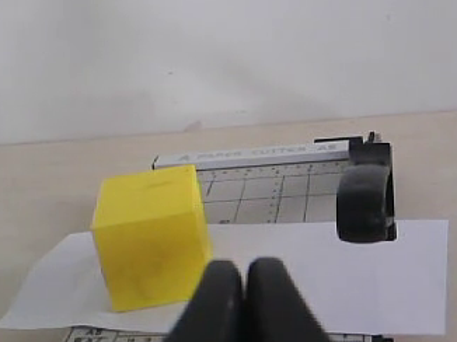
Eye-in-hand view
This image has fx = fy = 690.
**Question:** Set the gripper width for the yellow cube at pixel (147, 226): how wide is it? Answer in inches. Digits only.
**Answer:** 2.5

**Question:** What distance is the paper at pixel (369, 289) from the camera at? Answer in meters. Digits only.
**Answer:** 0.392

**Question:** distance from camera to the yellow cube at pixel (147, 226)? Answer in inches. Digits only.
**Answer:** 15.4

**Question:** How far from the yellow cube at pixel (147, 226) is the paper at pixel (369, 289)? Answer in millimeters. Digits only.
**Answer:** 130

